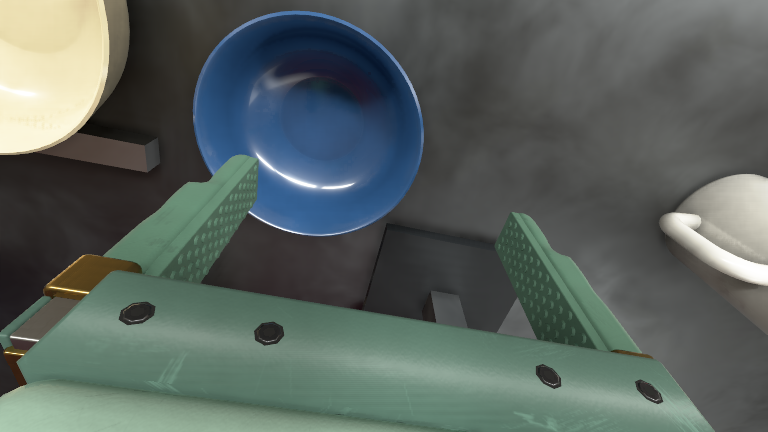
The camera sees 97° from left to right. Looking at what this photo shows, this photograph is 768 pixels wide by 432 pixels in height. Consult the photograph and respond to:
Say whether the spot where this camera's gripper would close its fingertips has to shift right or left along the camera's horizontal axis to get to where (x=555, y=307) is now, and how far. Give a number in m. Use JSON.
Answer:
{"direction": "right", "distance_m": 0.055}

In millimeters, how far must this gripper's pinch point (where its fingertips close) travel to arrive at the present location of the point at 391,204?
42

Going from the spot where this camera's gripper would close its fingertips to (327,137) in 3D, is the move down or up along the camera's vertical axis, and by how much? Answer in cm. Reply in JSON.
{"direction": "up", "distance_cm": 4.5}

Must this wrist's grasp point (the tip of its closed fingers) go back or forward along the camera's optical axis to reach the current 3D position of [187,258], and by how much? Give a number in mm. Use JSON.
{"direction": "back", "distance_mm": 61}

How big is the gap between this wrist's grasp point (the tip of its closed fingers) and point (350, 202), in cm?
6.9

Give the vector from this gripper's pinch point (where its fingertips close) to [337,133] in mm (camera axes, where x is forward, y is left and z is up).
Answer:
(63, 30, 47)

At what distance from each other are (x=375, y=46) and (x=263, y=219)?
0.111m

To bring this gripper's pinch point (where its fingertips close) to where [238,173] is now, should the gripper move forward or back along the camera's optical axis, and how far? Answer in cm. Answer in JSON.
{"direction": "back", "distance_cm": 2.6}

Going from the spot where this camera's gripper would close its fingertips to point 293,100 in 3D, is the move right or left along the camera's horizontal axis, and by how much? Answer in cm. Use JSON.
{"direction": "left", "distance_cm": 5.5}

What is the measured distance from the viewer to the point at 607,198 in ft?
0.816

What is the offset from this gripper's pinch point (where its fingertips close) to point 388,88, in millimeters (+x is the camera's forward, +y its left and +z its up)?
(38, -2, 66)

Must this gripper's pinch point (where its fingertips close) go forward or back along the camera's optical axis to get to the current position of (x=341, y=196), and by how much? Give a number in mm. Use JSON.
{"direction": "forward", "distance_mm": 71}

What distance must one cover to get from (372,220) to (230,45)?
111 millimetres

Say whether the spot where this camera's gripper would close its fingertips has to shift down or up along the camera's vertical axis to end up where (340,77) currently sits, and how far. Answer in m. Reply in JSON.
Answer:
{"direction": "up", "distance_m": 0.075}

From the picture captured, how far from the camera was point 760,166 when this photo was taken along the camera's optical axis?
23.8cm

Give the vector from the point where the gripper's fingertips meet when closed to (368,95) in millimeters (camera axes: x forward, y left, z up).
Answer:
(48, 10, 66)

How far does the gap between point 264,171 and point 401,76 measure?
105 millimetres

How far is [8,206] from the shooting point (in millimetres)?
246

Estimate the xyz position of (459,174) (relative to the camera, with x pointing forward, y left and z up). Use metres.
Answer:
(0.238, -0.052, 0.029)

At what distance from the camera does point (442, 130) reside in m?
0.223
